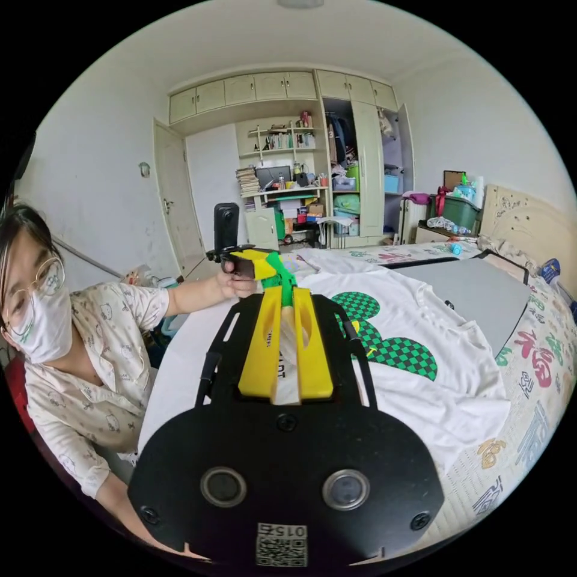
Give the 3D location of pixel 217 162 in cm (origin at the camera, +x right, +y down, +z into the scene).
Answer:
(-128.3, -236.7, 239.7)

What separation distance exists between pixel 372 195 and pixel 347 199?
17.21 inches

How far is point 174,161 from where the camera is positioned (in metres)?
1.872

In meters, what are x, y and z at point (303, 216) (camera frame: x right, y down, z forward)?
(0.253, -1.314, 2.717)

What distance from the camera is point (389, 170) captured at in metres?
2.210

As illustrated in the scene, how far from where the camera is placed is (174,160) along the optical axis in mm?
1866

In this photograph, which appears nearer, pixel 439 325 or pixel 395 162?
pixel 439 325

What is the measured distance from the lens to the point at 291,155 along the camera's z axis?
7.982ft

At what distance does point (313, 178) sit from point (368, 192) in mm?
916

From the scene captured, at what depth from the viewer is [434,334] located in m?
0.298

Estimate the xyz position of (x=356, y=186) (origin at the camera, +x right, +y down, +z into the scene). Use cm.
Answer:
(107.5, -172.0, 229.3)

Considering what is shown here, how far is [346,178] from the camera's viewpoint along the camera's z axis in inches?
88.37

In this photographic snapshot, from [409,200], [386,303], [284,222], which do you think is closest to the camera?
[386,303]

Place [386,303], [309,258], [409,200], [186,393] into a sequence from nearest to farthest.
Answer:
1. [186,393]
2. [386,303]
3. [309,258]
4. [409,200]

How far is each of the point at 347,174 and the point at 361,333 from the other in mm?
2933

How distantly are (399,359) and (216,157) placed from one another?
11.954 ft

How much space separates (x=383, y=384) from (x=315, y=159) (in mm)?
3319

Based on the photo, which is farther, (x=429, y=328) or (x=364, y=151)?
(x=364, y=151)

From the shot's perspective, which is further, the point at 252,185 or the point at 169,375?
the point at 252,185

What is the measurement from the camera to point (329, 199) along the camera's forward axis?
236.0 centimetres

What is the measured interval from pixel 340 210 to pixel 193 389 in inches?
113.84

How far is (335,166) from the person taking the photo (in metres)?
2.210

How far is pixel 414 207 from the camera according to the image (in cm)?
178.2
